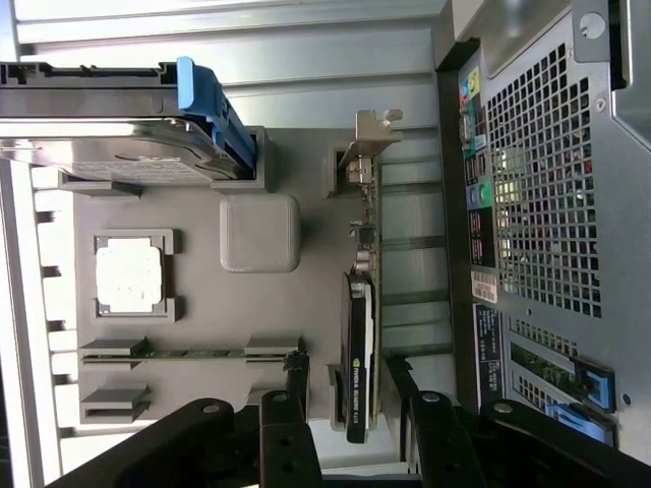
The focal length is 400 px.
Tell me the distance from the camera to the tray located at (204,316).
0.285 m

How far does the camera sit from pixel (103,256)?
0.268 m

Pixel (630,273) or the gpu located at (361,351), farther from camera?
the gpu located at (361,351)

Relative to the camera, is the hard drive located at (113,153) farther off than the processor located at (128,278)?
no

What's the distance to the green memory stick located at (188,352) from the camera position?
0.277 m

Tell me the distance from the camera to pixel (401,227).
0.292 m

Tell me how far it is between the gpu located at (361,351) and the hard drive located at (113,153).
0.150 m

